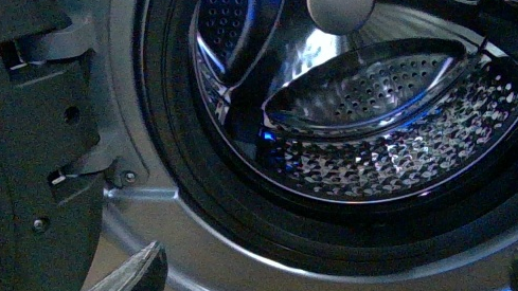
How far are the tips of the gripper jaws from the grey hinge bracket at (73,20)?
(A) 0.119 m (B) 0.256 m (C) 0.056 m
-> B
